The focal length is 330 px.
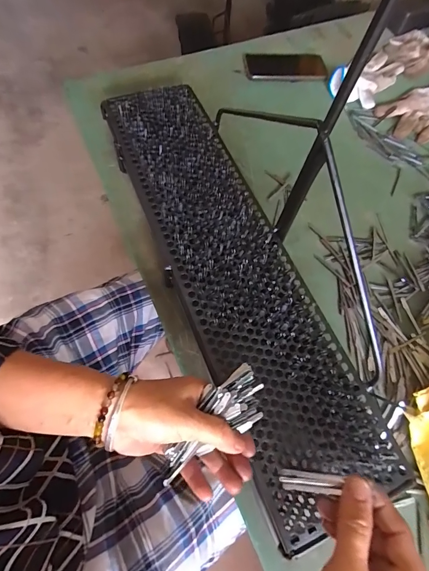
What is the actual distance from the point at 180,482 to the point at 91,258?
2.924 feet

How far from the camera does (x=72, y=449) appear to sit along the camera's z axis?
1.294 feet

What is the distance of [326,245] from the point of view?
19.78 inches

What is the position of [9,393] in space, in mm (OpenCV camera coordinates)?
(-163, 85, 275)

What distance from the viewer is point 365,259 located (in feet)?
1.621

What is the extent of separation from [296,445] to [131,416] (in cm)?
16.7

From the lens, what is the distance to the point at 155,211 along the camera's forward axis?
42.7 centimetres

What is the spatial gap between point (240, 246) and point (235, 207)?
0.193ft

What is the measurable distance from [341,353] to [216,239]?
195 mm

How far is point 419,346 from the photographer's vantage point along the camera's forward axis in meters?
0.451

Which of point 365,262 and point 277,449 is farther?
point 365,262

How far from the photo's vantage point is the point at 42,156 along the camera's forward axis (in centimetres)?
134.5

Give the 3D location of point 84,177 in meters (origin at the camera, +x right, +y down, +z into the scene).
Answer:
(-0.536, -0.450, 1.357)

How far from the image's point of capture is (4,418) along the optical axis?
0.925 feet

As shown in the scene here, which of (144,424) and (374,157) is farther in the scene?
(374,157)

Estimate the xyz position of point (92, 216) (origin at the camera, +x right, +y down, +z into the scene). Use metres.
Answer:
(-0.433, -0.250, 1.184)

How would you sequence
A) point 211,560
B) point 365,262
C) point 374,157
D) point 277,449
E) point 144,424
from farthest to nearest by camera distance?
point 374,157 → point 365,262 → point 211,560 → point 277,449 → point 144,424

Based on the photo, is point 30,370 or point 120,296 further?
point 120,296

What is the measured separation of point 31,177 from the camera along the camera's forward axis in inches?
53.40

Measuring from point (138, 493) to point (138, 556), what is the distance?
58 mm

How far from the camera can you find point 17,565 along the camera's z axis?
10.38 inches

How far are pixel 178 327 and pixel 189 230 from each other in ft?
0.423

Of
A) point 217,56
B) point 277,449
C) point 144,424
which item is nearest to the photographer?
point 144,424
